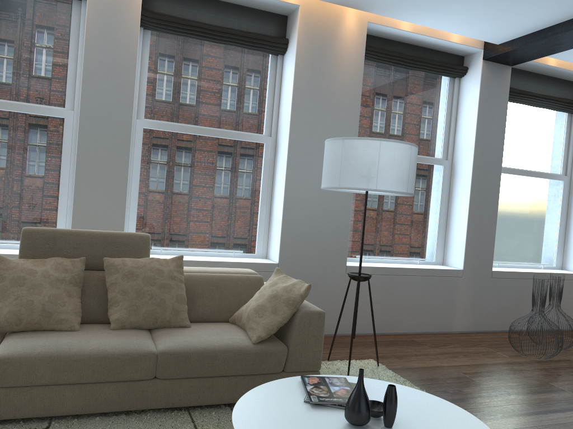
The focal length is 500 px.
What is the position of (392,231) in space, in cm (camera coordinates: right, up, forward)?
(113, -18, 530)

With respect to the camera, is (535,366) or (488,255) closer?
(535,366)

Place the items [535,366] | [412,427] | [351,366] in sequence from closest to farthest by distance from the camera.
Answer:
1. [412,427]
2. [351,366]
3. [535,366]

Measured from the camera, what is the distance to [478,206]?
5.28m

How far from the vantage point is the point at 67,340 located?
2.68 meters

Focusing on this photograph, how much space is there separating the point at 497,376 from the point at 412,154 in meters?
1.91

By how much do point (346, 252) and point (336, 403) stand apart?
2739mm

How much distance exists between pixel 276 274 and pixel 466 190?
2799mm

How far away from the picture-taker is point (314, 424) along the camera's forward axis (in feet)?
6.15

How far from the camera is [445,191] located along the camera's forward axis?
18.1 feet

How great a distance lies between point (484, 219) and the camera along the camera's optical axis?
5316 mm

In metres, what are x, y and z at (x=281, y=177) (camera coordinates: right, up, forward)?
(-0.05, 0.34, 4.58)

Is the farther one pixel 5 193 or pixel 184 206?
pixel 184 206

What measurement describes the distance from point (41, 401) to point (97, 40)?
8.78 feet

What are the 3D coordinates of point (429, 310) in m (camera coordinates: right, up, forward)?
(1.48, -1.00, 5.13)

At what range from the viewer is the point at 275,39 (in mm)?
4586

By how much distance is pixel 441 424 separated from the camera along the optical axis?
197 cm

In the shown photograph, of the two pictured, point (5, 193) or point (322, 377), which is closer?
point (322, 377)

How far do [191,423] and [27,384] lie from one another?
33.1 inches

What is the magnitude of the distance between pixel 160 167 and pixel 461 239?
10.5ft

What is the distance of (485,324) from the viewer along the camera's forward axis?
540cm

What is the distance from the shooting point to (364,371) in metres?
3.71

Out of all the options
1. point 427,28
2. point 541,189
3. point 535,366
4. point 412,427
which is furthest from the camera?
point 541,189
